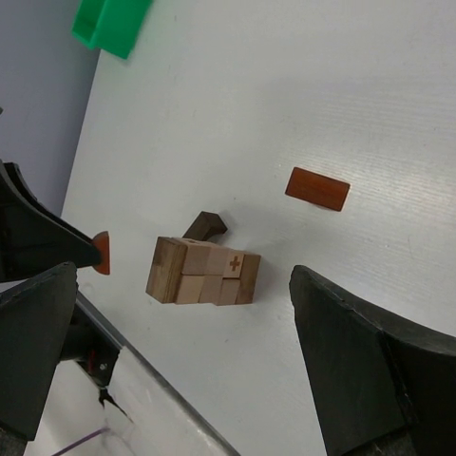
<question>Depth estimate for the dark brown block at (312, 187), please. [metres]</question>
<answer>0.375 metres</answer>
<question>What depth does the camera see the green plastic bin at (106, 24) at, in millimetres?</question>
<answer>655 millimetres</answer>
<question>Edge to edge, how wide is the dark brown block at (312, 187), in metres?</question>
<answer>0.029 metres</answer>
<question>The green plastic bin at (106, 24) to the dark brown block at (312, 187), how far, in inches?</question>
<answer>19.9 inches</answer>
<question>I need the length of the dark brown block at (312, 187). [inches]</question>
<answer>2.3 inches</answer>
